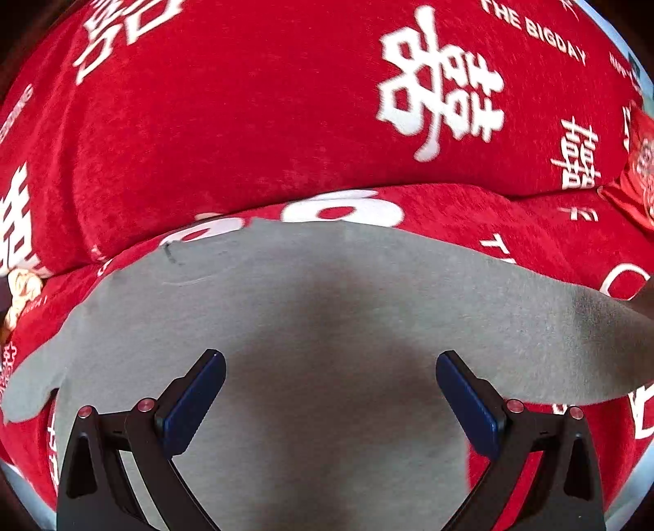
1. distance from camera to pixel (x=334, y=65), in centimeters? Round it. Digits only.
19
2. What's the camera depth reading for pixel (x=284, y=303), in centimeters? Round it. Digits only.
20
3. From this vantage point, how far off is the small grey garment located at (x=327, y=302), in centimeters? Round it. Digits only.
20
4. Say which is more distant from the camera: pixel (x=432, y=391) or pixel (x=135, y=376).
pixel (x=135, y=376)
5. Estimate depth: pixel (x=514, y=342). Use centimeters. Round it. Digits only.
16
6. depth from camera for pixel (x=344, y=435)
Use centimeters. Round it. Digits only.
13
